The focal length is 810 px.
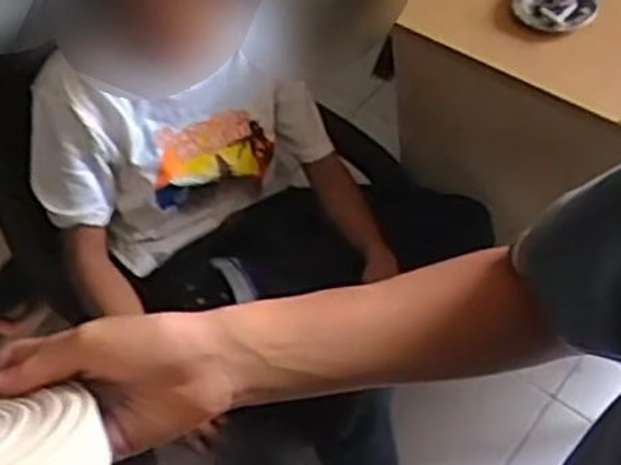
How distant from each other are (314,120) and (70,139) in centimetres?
40.6

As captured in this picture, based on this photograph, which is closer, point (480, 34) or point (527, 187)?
point (480, 34)

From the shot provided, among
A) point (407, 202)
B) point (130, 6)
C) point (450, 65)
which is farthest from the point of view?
point (407, 202)

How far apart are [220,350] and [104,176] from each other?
0.830 meters

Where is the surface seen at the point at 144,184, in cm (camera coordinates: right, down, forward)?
(-25.2, -7.3, 124.3)

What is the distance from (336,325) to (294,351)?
0.029 metres

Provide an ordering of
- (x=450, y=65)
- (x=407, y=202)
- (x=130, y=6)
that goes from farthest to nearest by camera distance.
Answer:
1. (x=407, y=202)
2. (x=130, y=6)
3. (x=450, y=65)

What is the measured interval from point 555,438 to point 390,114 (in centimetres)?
67.0

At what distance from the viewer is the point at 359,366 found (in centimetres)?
45.5

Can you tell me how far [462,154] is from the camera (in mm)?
1253

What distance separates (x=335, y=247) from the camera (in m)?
1.299

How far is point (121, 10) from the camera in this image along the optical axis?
1.236 metres

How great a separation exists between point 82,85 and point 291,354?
80.3cm

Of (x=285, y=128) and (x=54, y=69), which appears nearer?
(x=54, y=69)

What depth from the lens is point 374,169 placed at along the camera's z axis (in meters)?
1.394

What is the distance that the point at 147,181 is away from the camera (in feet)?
4.073

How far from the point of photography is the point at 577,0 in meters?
1.107

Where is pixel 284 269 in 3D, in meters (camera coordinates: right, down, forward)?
(-0.039, 0.055, 1.215)

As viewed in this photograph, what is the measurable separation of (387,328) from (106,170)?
832 mm

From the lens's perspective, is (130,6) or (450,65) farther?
(130,6)

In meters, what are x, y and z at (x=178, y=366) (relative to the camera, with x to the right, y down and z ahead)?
(-0.067, 0.069, 0.420)

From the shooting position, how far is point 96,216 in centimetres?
122.9

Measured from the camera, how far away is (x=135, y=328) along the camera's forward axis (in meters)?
0.419
